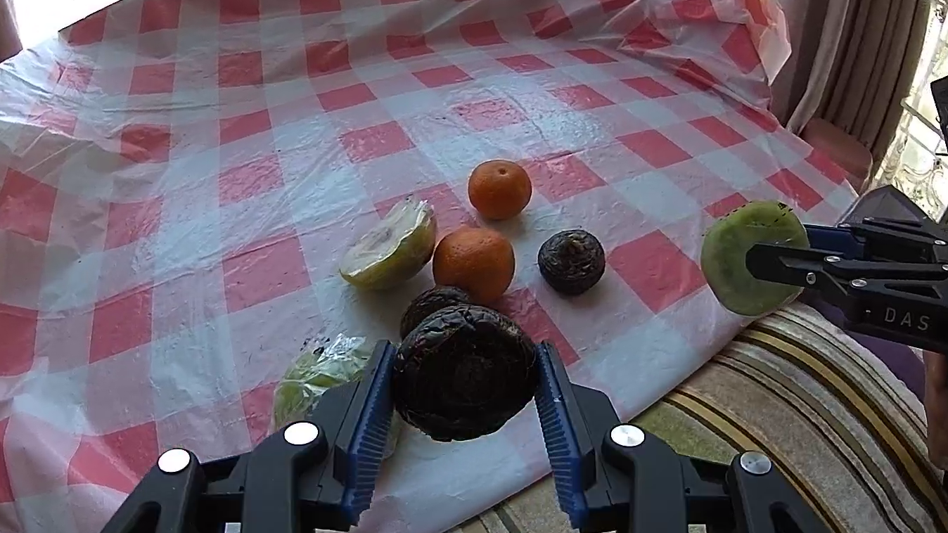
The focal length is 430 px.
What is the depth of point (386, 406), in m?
0.10
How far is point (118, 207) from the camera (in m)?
0.29
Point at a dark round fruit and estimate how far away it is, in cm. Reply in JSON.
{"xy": [466, 368], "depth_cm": 10.9}
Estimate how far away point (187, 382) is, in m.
0.20
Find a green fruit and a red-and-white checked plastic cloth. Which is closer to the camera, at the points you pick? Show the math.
Green fruit: pixel (396, 247), depth ≈ 21.0 cm
Red-and-white checked plastic cloth: pixel (157, 188), depth ≈ 32.0 cm
Depths: 21.0 < 32.0
Closer: green fruit
